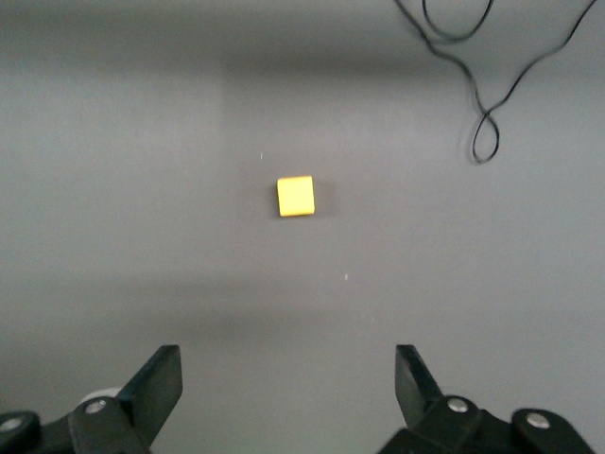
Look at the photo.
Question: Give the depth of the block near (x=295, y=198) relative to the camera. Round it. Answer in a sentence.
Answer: The depth at the block near (x=295, y=198) is 55 cm.

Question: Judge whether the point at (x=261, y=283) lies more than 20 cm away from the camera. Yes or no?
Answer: yes

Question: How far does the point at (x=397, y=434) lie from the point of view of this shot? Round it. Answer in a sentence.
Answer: The depth at the point at (x=397, y=434) is 9 cm.

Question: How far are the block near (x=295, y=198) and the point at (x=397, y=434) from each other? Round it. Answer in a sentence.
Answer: The actual distance between the block near (x=295, y=198) and the point at (x=397, y=434) is close to 48 cm.

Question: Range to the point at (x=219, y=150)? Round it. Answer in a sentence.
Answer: From where the picture was taken, the point at (x=219, y=150) is about 57 cm away.

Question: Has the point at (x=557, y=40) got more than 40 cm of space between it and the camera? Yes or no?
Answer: yes

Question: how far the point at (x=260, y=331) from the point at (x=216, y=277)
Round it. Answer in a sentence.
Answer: The straight-line distance between the point at (x=260, y=331) and the point at (x=216, y=277) is 12 cm.

